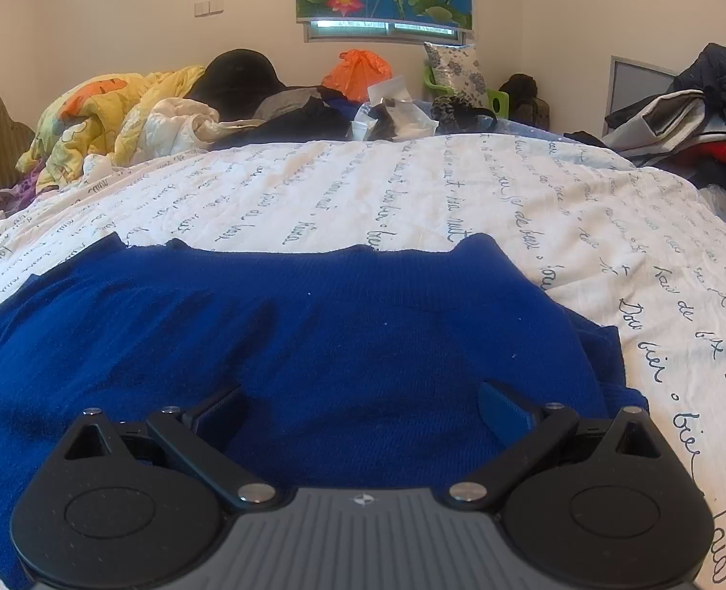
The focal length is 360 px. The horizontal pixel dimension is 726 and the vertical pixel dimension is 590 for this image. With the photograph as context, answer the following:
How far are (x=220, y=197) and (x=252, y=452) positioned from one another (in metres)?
0.363

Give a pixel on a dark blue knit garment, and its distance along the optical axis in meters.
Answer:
[320, 336], 0.161 meters

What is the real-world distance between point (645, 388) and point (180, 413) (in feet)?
0.688

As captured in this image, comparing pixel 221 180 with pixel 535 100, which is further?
pixel 535 100

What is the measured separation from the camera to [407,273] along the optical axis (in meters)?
0.211

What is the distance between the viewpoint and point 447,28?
6.348 ft

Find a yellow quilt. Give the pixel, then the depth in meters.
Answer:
[103,120], 0.668 meters

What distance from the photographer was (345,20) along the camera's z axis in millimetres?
1752

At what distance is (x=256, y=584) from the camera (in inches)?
1.35

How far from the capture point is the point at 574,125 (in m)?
1.979

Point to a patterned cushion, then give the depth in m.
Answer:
(457, 74), 1.958 m

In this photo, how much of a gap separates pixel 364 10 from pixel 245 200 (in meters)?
2.162

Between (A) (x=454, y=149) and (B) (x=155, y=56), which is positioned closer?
(A) (x=454, y=149)

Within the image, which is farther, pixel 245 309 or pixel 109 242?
pixel 109 242

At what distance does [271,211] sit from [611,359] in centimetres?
31.9

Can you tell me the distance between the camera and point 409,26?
1873mm

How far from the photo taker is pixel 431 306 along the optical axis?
188 mm

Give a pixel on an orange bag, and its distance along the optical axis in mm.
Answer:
(358, 74), 1300 mm

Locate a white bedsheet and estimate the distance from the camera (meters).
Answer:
(416,197), 0.366 meters

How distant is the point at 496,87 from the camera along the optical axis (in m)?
2.240

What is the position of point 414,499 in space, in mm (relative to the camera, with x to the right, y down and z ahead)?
(9, 35, 54)

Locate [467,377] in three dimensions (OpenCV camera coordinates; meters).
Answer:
(0.041, 0.032, 0.135)
